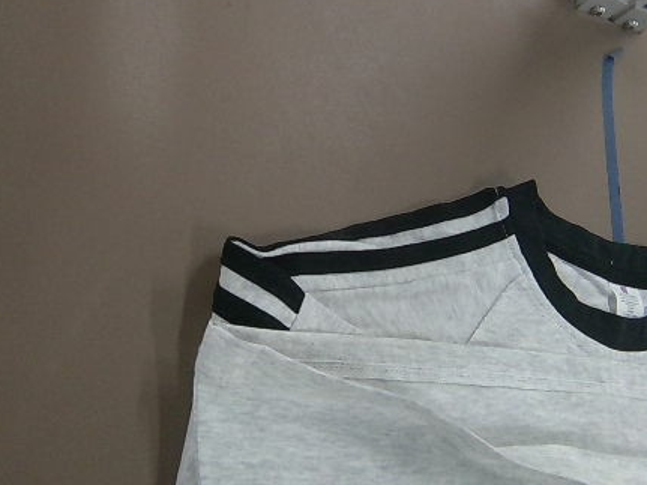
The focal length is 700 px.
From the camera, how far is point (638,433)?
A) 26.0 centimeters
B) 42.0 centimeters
B)
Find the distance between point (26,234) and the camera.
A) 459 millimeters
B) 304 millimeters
B)
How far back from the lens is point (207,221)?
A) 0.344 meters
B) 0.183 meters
A)
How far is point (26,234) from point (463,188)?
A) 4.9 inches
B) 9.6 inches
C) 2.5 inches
B)
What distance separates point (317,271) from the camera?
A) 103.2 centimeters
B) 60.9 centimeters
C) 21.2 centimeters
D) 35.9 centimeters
D)
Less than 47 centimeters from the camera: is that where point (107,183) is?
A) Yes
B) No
A)
